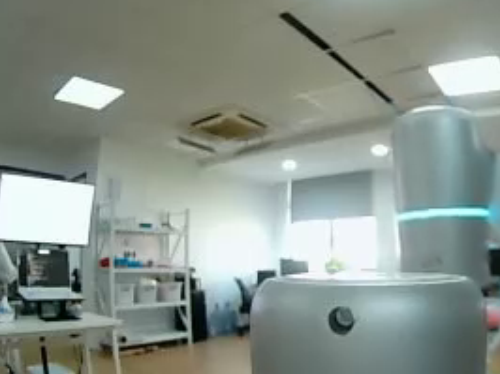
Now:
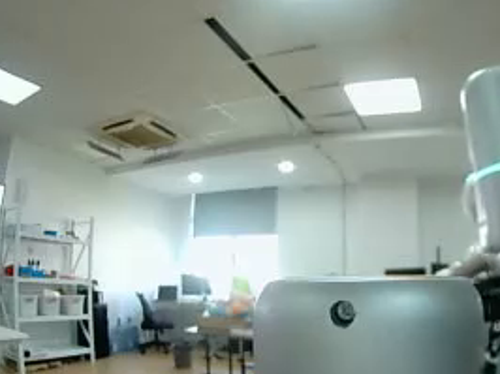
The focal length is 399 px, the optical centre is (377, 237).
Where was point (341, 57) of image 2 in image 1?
[421, 39]
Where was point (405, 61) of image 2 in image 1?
[485, 40]
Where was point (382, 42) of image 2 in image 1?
[459, 22]
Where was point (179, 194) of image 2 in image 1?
[275, 182]
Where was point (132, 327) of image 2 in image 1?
[230, 312]
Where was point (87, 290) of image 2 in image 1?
[184, 277]
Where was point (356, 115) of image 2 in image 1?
[444, 96]
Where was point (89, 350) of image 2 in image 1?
[186, 334]
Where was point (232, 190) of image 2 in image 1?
[327, 175]
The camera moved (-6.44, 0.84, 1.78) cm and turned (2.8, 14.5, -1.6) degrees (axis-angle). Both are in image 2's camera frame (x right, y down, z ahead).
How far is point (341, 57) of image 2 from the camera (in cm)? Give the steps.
In image 1: (421, 39)
Lens distortion: too large to triangulate
Estimated depth ≈ 273.9 cm
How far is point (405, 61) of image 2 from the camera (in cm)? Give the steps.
In image 1: (485, 40)
Lens distortion: too large to triangulate
Estimated depth ≈ 281.9 cm
